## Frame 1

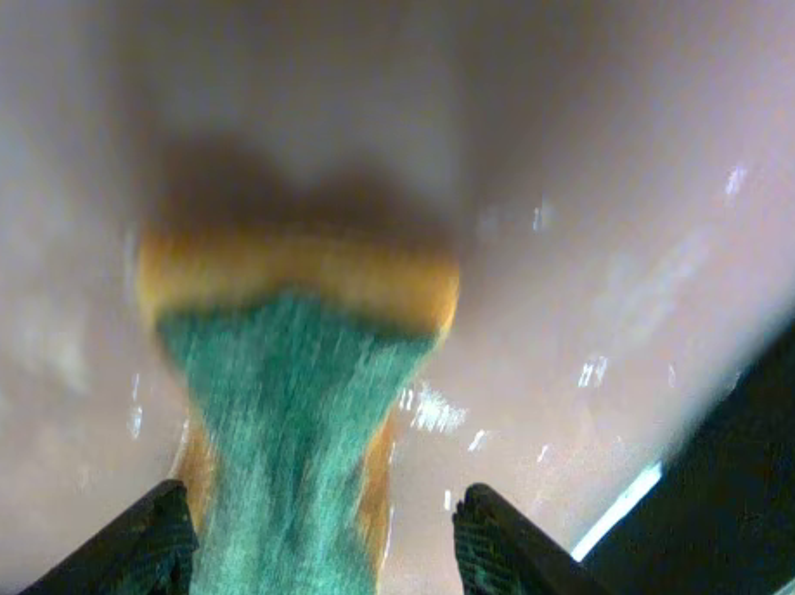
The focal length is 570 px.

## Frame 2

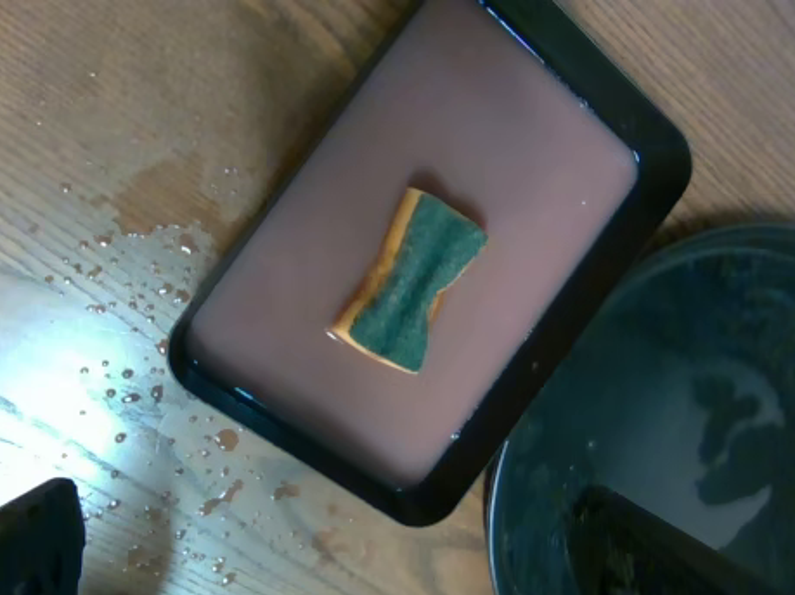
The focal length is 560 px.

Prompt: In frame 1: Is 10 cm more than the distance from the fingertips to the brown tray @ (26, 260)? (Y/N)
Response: Y.

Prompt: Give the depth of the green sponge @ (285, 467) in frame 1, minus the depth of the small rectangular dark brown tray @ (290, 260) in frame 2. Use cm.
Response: -20.3 cm.

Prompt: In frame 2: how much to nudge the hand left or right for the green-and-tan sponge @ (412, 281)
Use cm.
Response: Right by 4.9 cm.

